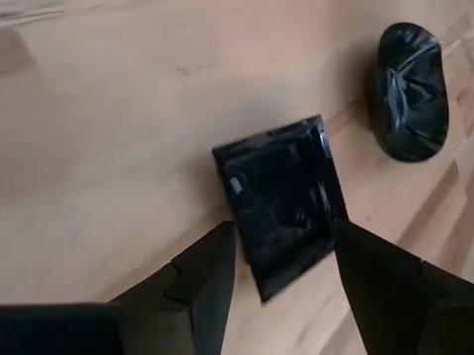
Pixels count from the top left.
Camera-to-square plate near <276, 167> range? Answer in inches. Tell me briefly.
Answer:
5.3 inches or so.
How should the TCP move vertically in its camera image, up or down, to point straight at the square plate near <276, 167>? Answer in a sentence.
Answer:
Head up to aim at the square plate near <276, 167>.
